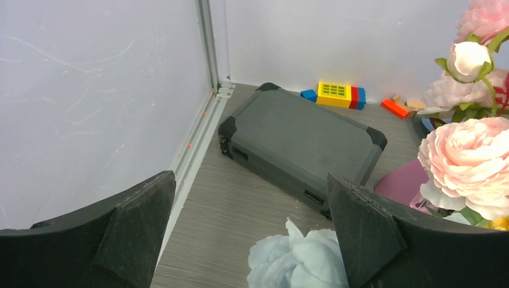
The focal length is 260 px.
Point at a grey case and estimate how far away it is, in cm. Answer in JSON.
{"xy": [289, 139], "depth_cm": 56.1}
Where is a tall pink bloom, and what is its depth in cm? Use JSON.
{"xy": [485, 19], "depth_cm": 18.3}
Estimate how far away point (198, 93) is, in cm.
76.6
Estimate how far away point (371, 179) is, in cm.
61.5
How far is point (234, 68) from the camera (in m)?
0.822
